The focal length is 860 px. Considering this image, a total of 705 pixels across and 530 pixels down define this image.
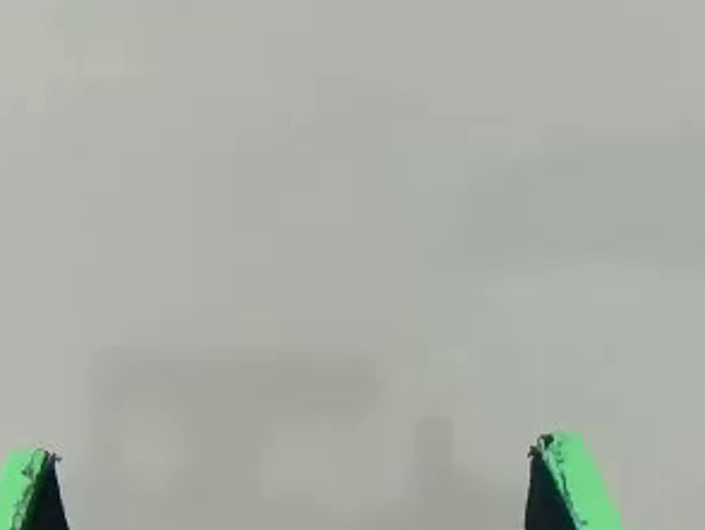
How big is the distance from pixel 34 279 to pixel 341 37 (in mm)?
124

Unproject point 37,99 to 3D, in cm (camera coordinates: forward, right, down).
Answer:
(26.7, -10.3, -5.4)

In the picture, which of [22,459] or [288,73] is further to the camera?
[288,73]

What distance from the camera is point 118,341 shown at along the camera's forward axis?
0.855 feet

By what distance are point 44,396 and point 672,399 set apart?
19.5cm

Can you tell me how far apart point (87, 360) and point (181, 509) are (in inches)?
2.15

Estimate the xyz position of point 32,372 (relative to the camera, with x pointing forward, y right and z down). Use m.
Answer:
(0.261, -0.102, 0.035)

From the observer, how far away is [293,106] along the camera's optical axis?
0.862 ft

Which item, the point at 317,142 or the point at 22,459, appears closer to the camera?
the point at 22,459

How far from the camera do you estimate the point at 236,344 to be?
10.20 inches

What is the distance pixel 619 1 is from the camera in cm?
25.8

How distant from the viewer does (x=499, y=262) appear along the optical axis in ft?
0.84

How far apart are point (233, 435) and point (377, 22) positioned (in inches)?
5.31

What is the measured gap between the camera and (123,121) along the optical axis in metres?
0.27

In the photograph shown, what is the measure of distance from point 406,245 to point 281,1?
8.7 cm

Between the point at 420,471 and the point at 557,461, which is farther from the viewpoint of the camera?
the point at 420,471

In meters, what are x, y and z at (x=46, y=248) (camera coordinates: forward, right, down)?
(0.263, -0.097, -0.005)

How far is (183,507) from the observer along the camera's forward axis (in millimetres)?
256

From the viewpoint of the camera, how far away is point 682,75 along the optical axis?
255 millimetres

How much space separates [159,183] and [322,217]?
2.06 inches

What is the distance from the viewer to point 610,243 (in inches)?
9.99
